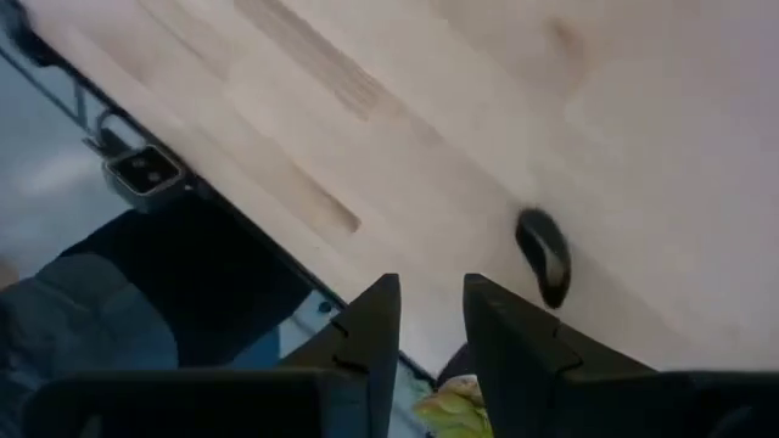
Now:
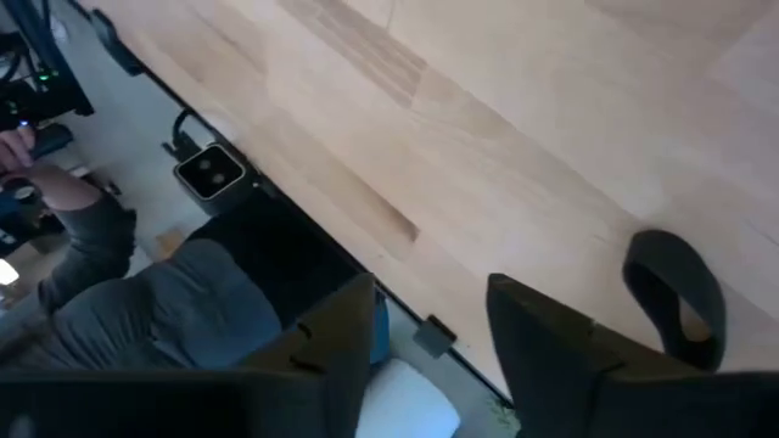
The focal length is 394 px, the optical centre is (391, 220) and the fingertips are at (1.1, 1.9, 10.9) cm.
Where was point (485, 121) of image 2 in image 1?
[424, 133]
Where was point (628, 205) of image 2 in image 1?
[513, 190]
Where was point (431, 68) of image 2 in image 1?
[386, 91]
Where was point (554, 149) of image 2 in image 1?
[471, 153]
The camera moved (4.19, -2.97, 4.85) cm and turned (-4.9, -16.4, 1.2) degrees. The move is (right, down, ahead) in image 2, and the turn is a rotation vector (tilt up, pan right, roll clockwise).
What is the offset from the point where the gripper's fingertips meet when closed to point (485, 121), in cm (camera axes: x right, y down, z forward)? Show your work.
Same point in image 1: (424, 133)
Lens distortion: small
Without the rotation = (424, 133) rotated by (4.9, 16.4, -1.2) degrees = (544, 87)
Parallax in x = 544 - 485 = 59 px
Pixels from centre = 544 - 391 = 153 px
Depth = (focal length × move right - pixels from centre × move ahead) / parallax = (394 × 4.19 - 153 × 4.85) / 59 = (1650.86 - 742.05) / 59 = 908.81 / 59 = 15.4 cm
Right of the camera = (x - centre x) × depth / focal length = (485 - 391) × 15.4 / 394 = 3.7 cm
Down from the camera = (y - centre y) × depth / focal length = (121 - 220) × 15.4 / 394 = -3.9 cm
Offset = (right, down, depth) - fingertips = (3.7, -3.9, 15.4) - (1.1, 1.9, 10.9) = (2.6, -5.8, 4.5) cm
Would closing now pinch that exact spot? no
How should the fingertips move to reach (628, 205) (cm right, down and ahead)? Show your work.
Same point in image 1: (513, 190)
Lens distortion: small
Without the rotation = (513, 190) rotated by (4.9, 16.4, -1.2) degrees = (654, 144)
Parallax in y = 144 - 205 = -61 px
Pixels from centre = 144 - 220 = -76 px
Depth = (focal length × move down - pixels from centre × move ahead) / parallax = (394 × (-2.97) - (-76) × 4.85) / (-61) = (-1170.18 - (-368.6)) / (-61) = -801.58 / (-61) = 13.1 cm
Right of the camera = (x - centre x) × depth / focal length = (628 - 391) × 13.1 / 394 = 7.9 cm
Down from the camera = (y - centre y) × depth / focal length = (205 - 220) × 13.1 / 394 = -0.5 cm
Offset = (right, down, depth) - fingertips = (7.9, -0.5, 13.1) - (1.1, 1.9, 10.9) = (6.8, -2.4, 2.2) cm
Would closing now pinch that exact spot? no
